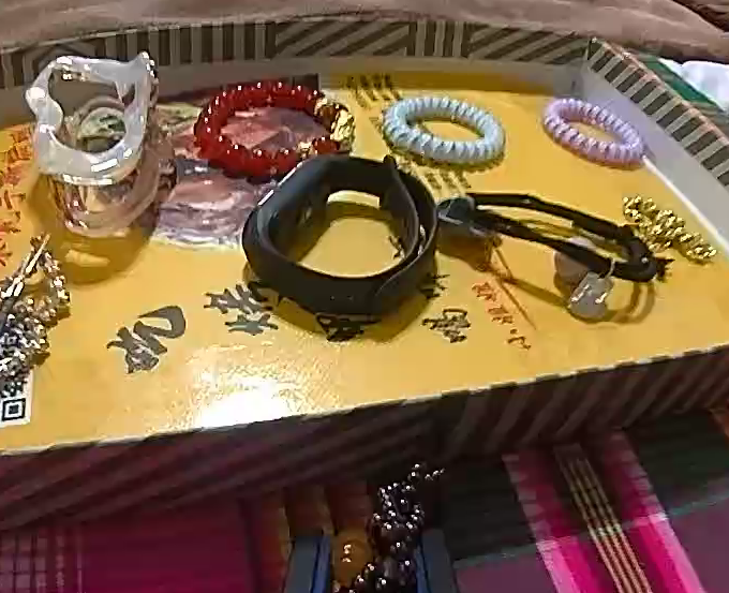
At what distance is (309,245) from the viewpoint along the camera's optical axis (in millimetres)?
215

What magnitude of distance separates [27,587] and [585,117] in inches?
12.45

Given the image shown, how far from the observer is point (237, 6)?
54.6cm

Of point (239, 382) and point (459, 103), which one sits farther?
point (459, 103)

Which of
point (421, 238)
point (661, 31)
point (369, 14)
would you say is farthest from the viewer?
point (661, 31)

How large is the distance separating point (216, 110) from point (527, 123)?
5.78 inches

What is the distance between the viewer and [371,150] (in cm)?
26.5

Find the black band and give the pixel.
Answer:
(343, 232)

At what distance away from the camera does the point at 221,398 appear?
16.6 cm

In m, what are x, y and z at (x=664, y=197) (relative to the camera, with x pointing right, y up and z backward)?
(0.135, 0.048, -0.277)

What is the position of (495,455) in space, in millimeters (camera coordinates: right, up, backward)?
(34, -40, -163)

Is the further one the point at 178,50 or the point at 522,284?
the point at 178,50

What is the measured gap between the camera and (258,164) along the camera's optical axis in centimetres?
24.1

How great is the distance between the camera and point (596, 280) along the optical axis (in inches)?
8.03

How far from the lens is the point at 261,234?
0.627ft

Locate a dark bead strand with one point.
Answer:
(382, 572)

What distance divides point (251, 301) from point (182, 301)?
21mm

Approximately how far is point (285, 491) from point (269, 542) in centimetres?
1.3

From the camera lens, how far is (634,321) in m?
0.207
